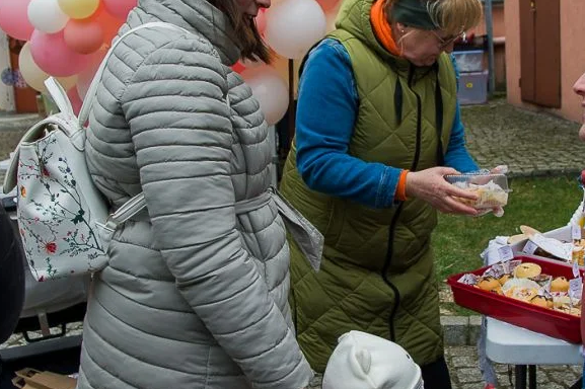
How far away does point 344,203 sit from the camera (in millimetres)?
2454

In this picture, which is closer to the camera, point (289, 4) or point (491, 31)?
point (289, 4)

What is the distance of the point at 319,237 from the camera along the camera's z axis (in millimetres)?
1947

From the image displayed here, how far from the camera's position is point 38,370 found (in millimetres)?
3538

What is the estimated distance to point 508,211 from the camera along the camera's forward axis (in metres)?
6.38

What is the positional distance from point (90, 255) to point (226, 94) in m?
0.42

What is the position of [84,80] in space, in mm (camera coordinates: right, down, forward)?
(-1103, -610, 4476)

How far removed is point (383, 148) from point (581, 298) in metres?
0.75

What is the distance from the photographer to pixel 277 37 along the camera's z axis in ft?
13.0

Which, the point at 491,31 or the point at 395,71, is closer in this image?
the point at 395,71

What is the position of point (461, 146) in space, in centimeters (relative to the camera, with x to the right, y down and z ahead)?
(57, -16, 270)

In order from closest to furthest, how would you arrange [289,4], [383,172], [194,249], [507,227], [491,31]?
[194,249], [383,172], [289,4], [507,227], [491,31]

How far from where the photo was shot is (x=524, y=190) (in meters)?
7.12

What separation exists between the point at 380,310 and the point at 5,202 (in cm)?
146

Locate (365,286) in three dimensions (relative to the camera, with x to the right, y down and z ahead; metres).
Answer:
(0.23, 0.28, 2.50)

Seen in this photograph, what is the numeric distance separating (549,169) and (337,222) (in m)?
5.66

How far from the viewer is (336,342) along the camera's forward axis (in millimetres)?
2560

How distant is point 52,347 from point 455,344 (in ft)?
6.52

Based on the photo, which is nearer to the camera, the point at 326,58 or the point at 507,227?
the point at 326,58

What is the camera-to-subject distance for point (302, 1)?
396 cm

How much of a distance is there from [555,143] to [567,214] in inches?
127

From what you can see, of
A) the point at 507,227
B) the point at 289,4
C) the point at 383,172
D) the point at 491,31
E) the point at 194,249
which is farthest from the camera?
the point at 491,31

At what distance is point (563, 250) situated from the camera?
2.44 m
